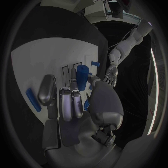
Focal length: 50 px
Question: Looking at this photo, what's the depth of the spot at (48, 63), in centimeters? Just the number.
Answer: 9.3

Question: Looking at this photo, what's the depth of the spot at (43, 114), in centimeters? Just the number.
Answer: 10.0

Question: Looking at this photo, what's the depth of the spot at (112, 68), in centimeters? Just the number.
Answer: 30.6

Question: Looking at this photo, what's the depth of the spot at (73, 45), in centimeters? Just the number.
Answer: 13.5

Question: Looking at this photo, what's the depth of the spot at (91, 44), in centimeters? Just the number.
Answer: 20.8

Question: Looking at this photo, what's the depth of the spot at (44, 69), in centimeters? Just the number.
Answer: 8.7

